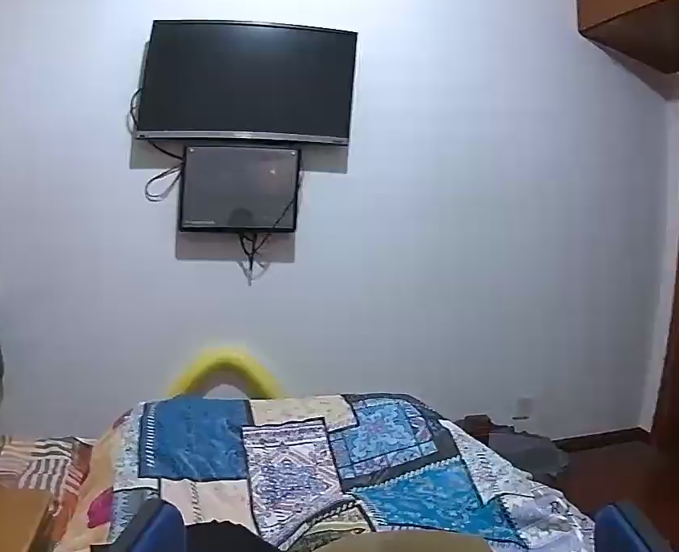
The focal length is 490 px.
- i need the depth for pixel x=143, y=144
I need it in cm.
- 156.8 cm
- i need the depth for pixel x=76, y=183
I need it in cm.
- 151.9 cm
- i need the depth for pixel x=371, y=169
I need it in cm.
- 176.2 cm
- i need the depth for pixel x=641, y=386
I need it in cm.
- 222.0 cm
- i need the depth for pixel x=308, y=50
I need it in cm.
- 160.6 cm
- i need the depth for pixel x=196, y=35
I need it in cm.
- 150.7 cm
